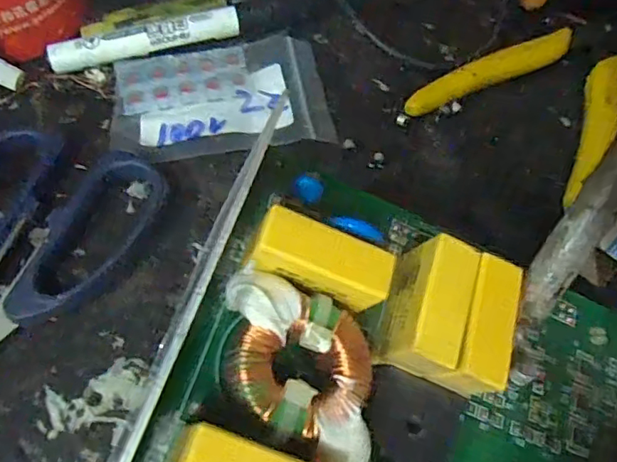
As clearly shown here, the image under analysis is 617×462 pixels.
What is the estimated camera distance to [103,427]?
172 mm

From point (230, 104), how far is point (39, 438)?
155 mm

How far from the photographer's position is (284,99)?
9.67 inches

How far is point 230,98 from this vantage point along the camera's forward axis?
0.243 meters

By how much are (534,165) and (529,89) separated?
0.039 meters

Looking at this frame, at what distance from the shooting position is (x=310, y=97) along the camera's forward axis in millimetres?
252

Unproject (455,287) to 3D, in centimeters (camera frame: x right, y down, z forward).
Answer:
(2.9, 1.1, 10.7)

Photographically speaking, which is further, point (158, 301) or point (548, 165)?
point (548, 165)

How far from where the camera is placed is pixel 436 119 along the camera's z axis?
0.818 ft

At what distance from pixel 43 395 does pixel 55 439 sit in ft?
0.052

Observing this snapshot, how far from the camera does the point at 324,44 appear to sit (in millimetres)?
275

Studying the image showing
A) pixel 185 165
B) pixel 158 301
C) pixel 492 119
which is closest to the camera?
pixel 158 301

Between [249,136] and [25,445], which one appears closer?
[25,445]

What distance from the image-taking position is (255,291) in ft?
0.317

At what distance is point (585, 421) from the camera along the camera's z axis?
0.128 m

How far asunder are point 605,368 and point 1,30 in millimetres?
286

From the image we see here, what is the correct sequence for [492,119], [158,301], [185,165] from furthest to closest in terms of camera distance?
1. [492,119]
2. [185,165]
3. [158,301]

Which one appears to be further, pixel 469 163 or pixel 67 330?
pixel 469 163

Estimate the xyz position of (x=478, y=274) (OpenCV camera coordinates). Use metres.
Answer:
(0.033, 0.009, 0.109)

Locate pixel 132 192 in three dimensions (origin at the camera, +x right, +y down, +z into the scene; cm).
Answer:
(-7.5, -1.6, 22.2)

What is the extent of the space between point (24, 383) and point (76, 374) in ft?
0.059

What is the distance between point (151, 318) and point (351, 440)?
0.119 m

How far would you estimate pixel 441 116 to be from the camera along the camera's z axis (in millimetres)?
250
